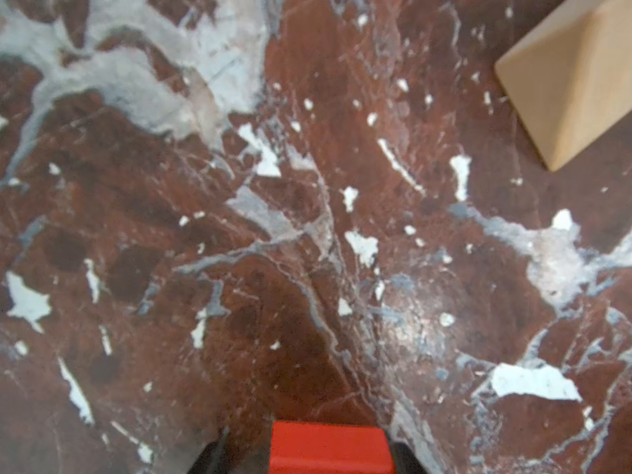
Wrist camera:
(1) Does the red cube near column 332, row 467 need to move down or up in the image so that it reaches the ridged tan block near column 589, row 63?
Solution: up
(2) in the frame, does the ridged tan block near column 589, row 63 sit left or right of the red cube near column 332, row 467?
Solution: right
